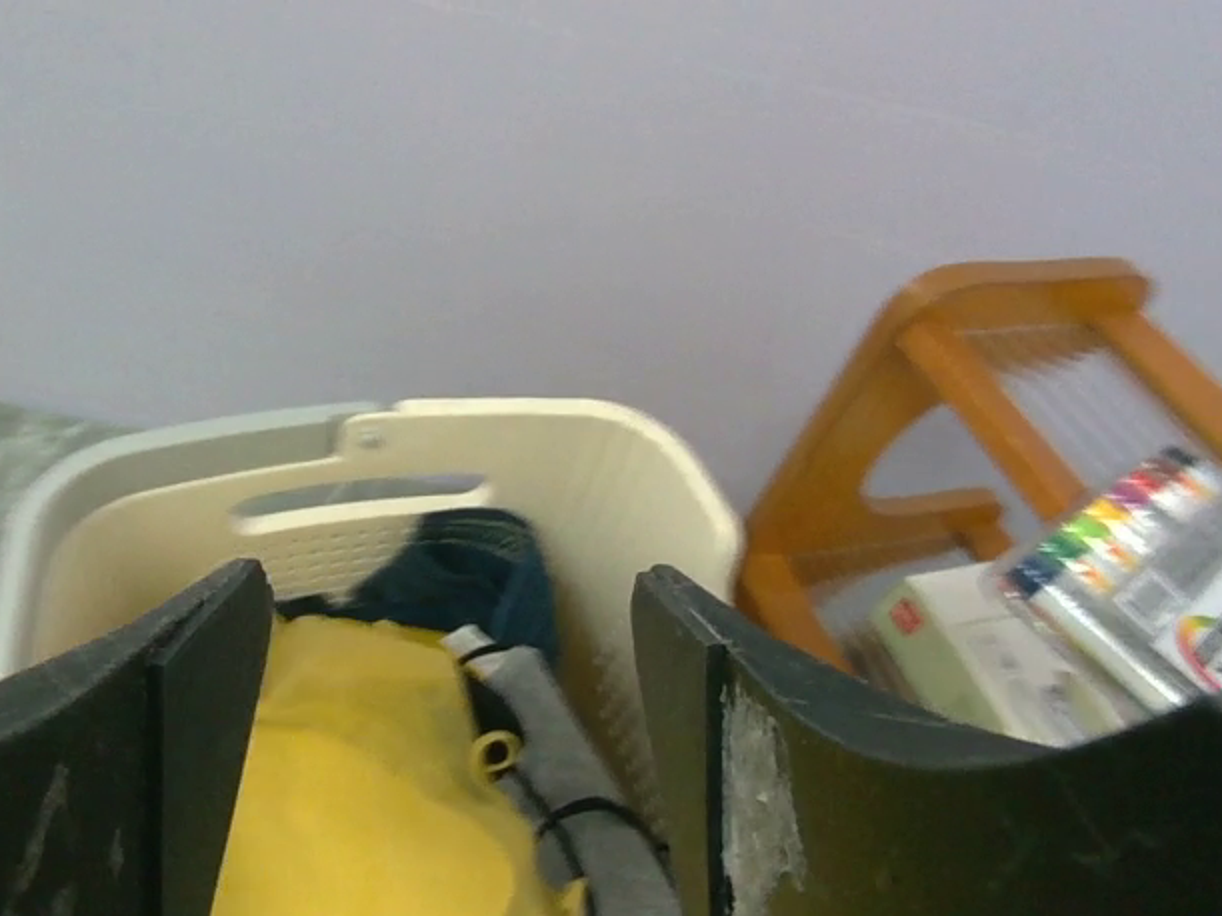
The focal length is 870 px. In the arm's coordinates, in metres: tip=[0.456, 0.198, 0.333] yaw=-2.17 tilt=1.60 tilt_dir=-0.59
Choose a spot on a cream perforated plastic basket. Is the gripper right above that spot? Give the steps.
Cream perforated plastic basket: at (159, 505)
Going straight down, the gripper lands at: (391, 865)
Gap right in the picture ≈ -0.101 m
Gap up in the picture ≈ 0.131 m
Picture right, in the arm's axes = (cos(yaw), sin(yaw)) = (cos(-2.17), sin(-2.17)) = (-0.564, -0.826)
Picture up, in the arm's axes = (-sin(yaw), cos(yaw)) = (0.826, -0.564)
Move = gap right × picture right + gap up × picture up = -0.101 × (-0.564, -0.826) + 0.131 × (0.826, -0.564) = (0.165, 0.010) m
Goal = tip + move = (0.456, 0.198) + (0.165, 0.010) = (0.621, 0.208) m
Distance to move = √(0.165² + 0.010²) = 0.165 m
Lined up (within 0.02 m)? 0.165 ≥ 0.02, so no
